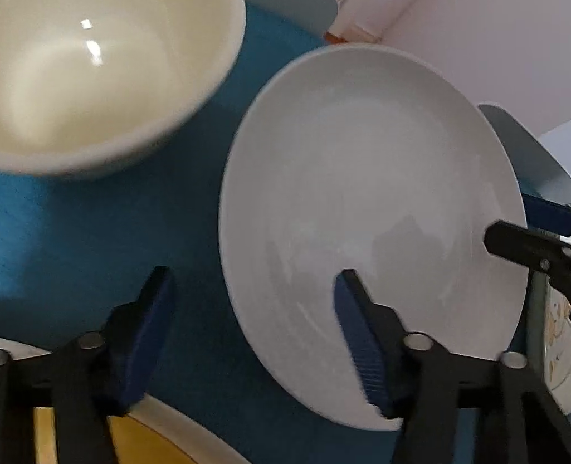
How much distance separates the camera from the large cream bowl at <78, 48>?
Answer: 11.6 centimetres
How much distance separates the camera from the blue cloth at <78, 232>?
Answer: 11.4 centimetres
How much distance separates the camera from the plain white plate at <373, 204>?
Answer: 15.7 centimetres
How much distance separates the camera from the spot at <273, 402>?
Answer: 13.2 centimetres
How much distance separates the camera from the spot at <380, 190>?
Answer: 15.8 centimetres
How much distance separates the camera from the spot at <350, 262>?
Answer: 15.0 centimetres
